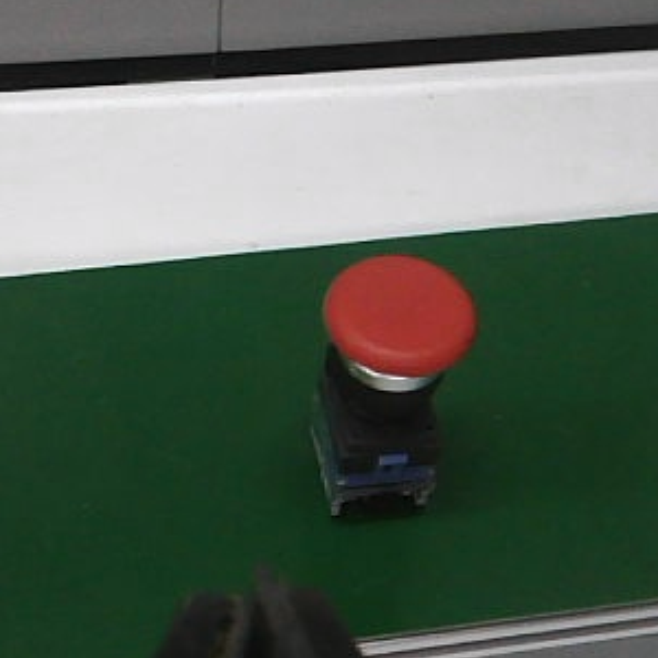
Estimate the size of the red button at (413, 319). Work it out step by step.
Physical size: about 3.7 cm
Edge pixels: (330, 292), (471, 339)
Size in the image = sqrt((471 - 330)^2 + (339 - 292)^2) = 149 px
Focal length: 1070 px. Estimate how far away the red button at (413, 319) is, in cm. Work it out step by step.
Depth = focal length * physical size / size in the image = 1070 * 3.7 / 149 = 26.6 cm
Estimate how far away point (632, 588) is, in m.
0.310
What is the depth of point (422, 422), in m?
0.291
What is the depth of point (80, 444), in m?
0.333
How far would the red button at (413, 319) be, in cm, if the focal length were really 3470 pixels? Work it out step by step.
Depth = focal length * physical size / size in the image = 3470 * 3.7 / 149 = 86.2 cm
